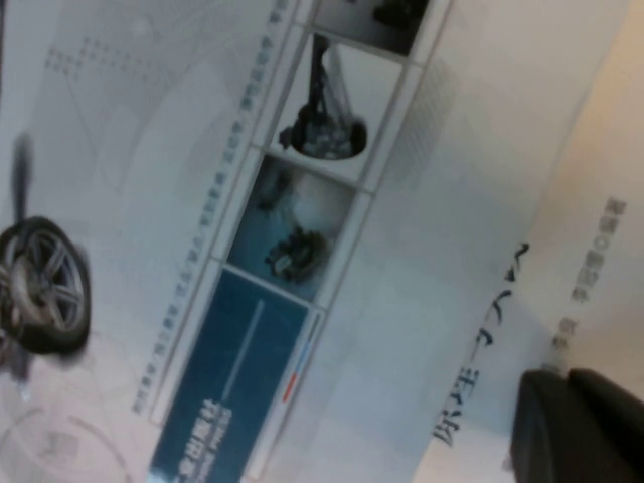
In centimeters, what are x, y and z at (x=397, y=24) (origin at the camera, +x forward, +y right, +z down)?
(11.6, 1.5, -4.4)

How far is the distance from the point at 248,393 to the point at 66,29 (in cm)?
8.9

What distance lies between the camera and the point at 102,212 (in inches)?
5.37

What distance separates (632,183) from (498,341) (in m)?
0.04

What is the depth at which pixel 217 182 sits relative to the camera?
12.8cm

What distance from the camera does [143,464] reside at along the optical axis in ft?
0.45

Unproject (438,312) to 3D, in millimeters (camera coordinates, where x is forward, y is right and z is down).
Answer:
(120, 23, 11)

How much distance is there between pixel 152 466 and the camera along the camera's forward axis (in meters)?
0.14

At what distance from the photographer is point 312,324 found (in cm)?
12.4

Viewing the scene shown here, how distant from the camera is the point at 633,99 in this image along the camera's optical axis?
0.13 m

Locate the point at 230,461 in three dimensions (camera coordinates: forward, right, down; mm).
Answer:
(131, -19, 44)

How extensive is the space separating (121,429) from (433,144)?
9.2 cm

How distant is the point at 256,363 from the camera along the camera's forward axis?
0.13m

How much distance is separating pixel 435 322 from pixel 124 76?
8.4 centimetres

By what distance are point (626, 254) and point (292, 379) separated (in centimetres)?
7.4

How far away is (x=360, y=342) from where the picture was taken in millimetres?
123

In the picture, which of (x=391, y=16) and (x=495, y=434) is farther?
(x=495, y=434)

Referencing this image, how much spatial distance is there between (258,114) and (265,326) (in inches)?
1.72

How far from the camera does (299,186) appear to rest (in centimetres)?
12.3
